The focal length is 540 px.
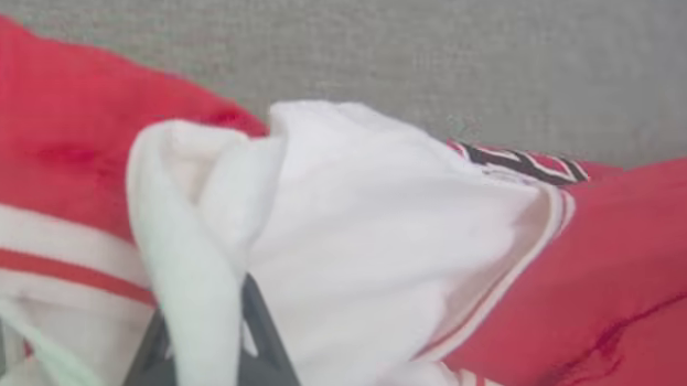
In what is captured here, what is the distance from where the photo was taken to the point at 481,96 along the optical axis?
228 millimetres

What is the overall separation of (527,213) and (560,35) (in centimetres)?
14.0

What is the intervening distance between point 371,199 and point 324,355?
0.040 meters

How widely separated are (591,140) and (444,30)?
8.2 cm

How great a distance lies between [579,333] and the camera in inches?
8.38

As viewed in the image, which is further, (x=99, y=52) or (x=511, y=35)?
(x=511, y=35)

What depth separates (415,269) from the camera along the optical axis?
5.71 inches

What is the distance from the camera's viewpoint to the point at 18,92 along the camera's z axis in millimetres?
119

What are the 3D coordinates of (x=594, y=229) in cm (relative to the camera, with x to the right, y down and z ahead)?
(8.7, 1.4, 21.1)

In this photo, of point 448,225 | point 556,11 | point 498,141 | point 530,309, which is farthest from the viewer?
point 556,11

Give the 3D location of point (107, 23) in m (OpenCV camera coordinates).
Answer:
(-0.068, -0.050, 0.153)

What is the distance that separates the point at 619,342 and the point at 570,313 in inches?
0.96

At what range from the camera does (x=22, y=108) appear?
0.389 feet

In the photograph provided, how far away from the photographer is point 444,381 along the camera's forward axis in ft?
0.533

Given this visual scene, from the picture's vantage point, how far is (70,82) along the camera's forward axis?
12.7 cm

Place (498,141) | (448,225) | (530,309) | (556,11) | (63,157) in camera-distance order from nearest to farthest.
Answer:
(63,157), (448,225), (530,309), (498,141), (556,11)

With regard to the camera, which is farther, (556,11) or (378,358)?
(556,11)

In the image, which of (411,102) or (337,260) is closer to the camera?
(337,260)

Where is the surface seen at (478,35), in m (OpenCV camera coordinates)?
(0.052, -0.062, 0.238)

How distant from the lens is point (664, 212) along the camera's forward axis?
232 millimetres

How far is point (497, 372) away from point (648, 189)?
0.099 metres

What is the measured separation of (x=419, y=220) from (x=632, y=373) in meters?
0.128

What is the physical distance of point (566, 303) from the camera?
0.210 meters
